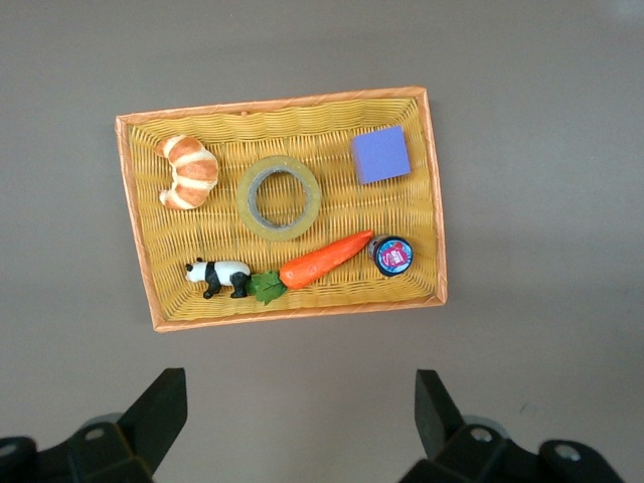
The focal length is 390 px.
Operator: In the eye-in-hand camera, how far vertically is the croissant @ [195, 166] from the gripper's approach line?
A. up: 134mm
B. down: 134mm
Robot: A.
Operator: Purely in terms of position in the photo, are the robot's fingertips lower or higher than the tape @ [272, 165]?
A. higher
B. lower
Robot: B.
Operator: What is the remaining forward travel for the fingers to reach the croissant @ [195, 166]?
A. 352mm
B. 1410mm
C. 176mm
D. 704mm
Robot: A.
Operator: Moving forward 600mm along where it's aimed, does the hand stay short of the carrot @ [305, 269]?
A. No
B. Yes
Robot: A.
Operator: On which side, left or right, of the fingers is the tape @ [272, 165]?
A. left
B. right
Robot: A.
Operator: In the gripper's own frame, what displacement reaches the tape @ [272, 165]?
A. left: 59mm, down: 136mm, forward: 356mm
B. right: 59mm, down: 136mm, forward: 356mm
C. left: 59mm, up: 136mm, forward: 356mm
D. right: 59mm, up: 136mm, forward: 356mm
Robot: C.
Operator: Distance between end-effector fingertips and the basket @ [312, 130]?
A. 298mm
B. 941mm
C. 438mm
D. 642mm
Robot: C.
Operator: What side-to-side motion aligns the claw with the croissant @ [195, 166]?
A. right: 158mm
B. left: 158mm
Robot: B.
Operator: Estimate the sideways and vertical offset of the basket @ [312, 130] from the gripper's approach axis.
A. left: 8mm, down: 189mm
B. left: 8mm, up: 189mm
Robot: B.
